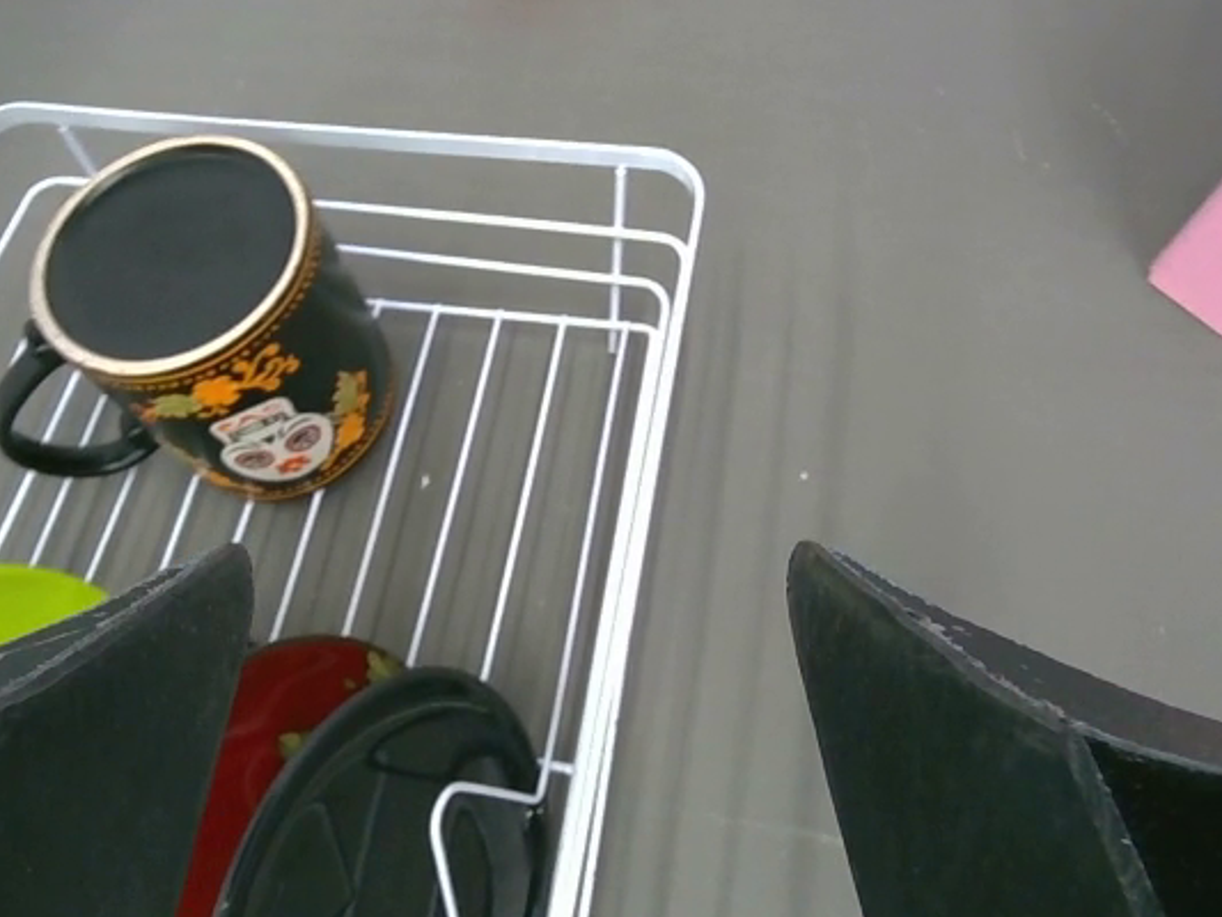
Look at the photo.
Query: what is distance of the black plate at <329, 895> to the camera
I need it in m.
Result: approx. 0.256 m
Query: I'm about to grab the dark mug. How wide is it in m?
Result: approx. 0.127 m
Query: Measure the black plate at <329, 895> to the dark mug at <191, 283>, straight line. I need it in m.
Result: approx. 0.200 m
Query: What's the distance to the dark mug from the camera position in m?
Result: approx. 0.307 m
